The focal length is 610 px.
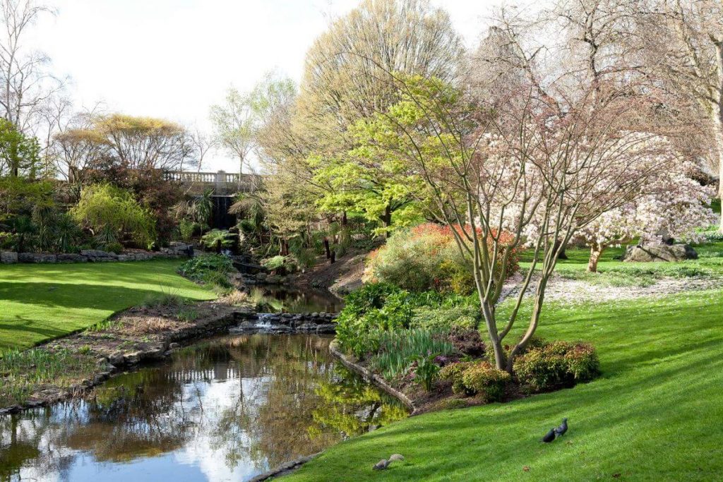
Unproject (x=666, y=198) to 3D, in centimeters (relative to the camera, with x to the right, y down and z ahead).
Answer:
(931, -129, 1877)

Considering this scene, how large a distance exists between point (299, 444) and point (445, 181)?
15.7 ft

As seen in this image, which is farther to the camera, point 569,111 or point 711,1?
point 711,1

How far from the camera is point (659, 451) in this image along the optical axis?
17.3 feet

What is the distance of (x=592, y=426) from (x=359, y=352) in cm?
827

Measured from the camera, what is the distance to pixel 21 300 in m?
17.3

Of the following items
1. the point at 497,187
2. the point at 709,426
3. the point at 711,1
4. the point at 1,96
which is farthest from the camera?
the point at 1,96

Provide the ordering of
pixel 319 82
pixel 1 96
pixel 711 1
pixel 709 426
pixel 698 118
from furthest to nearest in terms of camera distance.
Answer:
pixel 1 96 > pixel 319 82 > pixel 698 118 > pixel 711 1 > pixel 709 426

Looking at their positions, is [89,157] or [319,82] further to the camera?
[89,157]

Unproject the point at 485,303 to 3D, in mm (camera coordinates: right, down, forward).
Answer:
(1918, 962, 9508)

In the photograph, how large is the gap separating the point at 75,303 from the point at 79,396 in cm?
709

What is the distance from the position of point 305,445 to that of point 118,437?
9.77 ft

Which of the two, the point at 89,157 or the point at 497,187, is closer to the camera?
the point at 497,187

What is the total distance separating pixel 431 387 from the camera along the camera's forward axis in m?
11.0

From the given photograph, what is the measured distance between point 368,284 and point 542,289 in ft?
37.6

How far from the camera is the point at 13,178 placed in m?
20.3

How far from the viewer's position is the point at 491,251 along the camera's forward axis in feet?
63.4

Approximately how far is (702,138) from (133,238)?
90.2 feet

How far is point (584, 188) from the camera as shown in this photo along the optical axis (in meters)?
9.27

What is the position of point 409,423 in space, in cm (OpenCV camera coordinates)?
(70, 268, 899)

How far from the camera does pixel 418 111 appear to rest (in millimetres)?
21281

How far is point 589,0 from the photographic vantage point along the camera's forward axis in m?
18.8

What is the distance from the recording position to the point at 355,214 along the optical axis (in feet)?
104
